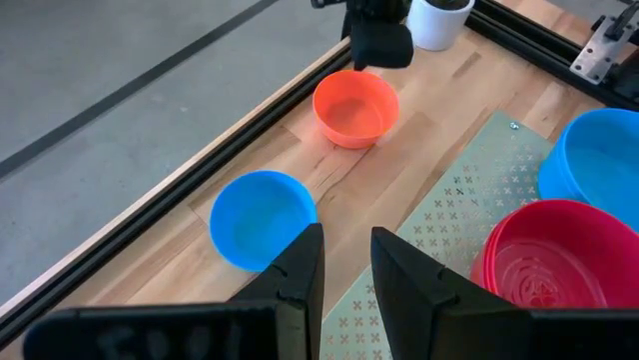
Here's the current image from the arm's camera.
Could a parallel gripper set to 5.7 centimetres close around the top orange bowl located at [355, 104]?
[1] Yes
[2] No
[2] No
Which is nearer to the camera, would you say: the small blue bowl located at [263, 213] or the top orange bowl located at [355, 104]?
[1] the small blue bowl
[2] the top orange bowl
[1] the small blue bowl
